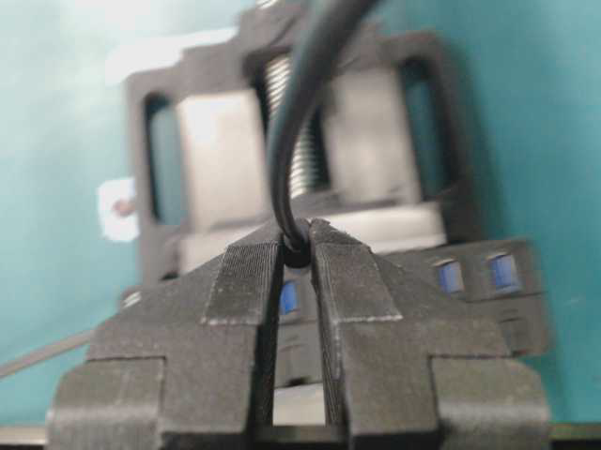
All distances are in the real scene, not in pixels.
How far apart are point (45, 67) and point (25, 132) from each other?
35 millimetres

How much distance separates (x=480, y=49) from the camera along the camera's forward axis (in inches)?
11.96

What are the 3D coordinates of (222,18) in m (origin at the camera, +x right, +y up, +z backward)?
(-0.038, 0.109, -0.309)

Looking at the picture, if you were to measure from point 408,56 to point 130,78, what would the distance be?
0.446ft

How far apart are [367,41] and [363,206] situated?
8.6 centimetres

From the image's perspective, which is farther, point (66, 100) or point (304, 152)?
point (66, 100)

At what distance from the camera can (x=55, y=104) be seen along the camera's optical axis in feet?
1.00

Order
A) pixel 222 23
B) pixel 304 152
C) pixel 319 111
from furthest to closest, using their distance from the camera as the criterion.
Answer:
pixel 222 23 → pixel 319 111 → pixel 304 152

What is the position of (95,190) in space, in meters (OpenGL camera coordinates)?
(-0.098, 0.021, -0.296)

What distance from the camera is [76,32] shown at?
309 mm

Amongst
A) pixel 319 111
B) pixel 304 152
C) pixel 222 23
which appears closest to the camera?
pixel 304 152

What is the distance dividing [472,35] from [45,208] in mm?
227

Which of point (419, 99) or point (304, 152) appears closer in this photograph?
point (304, 152)

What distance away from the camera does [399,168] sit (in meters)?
0.27

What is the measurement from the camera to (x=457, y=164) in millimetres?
286

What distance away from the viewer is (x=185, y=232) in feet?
0.92

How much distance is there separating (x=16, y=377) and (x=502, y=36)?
286 millimetres

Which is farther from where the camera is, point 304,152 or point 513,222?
point 513,222

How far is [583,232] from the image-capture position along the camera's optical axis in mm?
286

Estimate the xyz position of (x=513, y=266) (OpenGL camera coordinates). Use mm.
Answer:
(82, -13, -231)

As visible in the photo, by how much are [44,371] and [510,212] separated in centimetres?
23.0

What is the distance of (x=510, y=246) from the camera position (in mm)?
232

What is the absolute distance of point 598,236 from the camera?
0.29m
